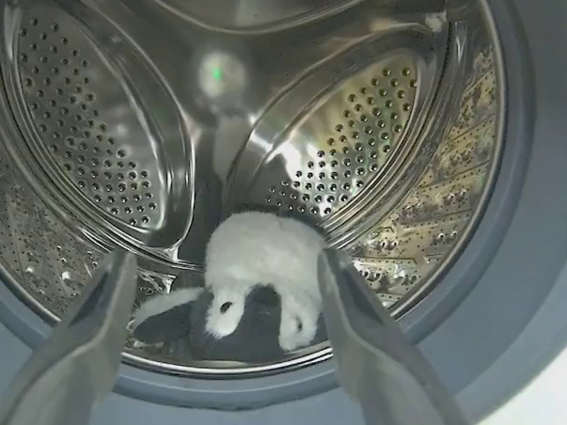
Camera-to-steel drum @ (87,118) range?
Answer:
About 528 mm from the camera.
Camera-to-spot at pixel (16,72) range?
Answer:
Approximately 499 mm.
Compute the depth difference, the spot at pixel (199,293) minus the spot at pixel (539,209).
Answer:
by 225 mm
